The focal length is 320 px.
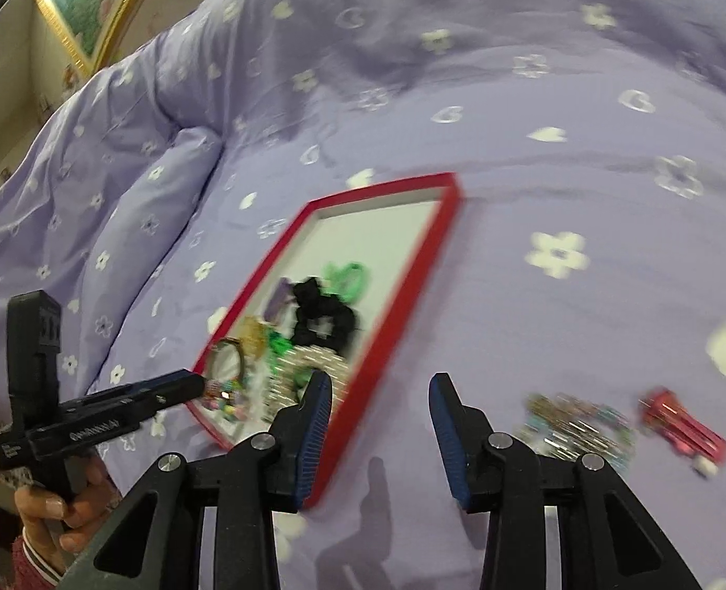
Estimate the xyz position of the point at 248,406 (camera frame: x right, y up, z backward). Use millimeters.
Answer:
(-100, -96, -255)

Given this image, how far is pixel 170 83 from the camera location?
60.5 centimetres

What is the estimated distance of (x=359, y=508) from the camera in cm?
15.3

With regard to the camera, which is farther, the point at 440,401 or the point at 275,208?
the point at 275,208

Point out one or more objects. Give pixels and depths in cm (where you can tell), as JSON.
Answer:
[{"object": "red clip", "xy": [684, 425]}, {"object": "tray", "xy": [412, 273], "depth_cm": 22.3}]

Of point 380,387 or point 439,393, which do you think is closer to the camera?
point 439,393

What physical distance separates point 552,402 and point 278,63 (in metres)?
0.633

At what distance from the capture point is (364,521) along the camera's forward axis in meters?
0.145

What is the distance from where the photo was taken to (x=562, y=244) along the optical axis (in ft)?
0.648

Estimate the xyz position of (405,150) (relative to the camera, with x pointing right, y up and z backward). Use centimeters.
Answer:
(5.2, 18.1, -37.4)

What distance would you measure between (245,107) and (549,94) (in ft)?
1.925

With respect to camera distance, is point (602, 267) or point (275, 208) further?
point (275, 208)

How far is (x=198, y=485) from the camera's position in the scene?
0.064 metres

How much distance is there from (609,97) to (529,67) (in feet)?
0.388

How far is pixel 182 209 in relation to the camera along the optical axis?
652 mm

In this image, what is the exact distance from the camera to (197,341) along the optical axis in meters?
0.368

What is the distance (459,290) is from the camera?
8.79 inches

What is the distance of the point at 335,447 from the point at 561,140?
32.7 cm
